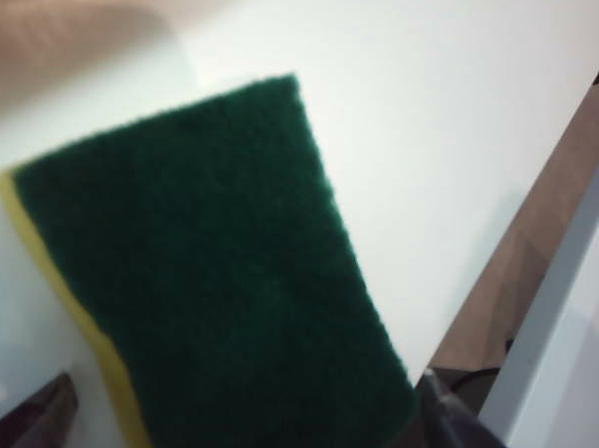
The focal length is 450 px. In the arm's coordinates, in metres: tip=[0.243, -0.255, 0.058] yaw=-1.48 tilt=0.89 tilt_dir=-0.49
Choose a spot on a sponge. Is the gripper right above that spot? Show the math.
Sponge: pixel (211, 268)
Going straight down, the gripper lands at: (192, 372)
Offset right in the picture ≈ 0.003 m
Offset up in the picture ≈ 0.027 m
Picture right, in the arm's axes = (cos(yaw), sin(yaw)) = (cos(-1.48), sin(-1.48)) = (0.091, -0.996)
Picture up, in the arm's axes = (-sin(yaw), cos(yaw)) = (0.996, 0.091)
Move = offset right × picture right + offset up × picture up = 0.003 × (0.091, -0.996) + 0.027 × (0.996, 0.091) = (0.027, -0.001) m
Goal = tip + move = (0.243, -0.255) + (0.027, -0.001) = (0.270, -0.256) m
Length of the move = √(0.027² + (-0.001)²) = 0.027 m
Lined up (within 0.02 m)? 0.027 ≥ 0.02, so no
